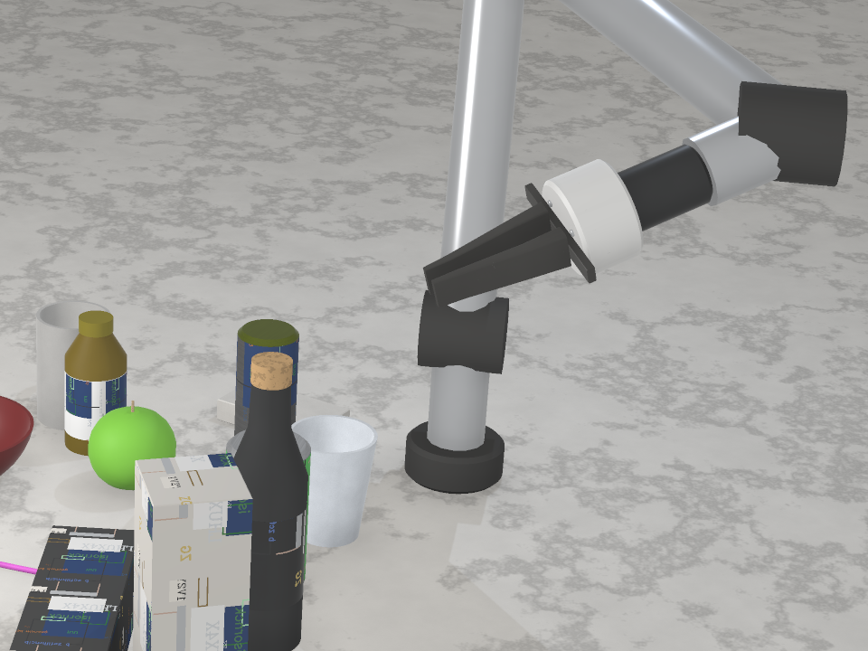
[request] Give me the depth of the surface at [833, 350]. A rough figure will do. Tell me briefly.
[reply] 2.2 meters or so.
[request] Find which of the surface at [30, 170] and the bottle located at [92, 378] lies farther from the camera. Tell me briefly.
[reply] The surface at [30, 170] is further away.
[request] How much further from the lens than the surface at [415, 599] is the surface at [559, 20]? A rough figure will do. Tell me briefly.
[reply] 1.7 meters farther.
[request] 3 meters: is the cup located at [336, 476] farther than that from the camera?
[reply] nope
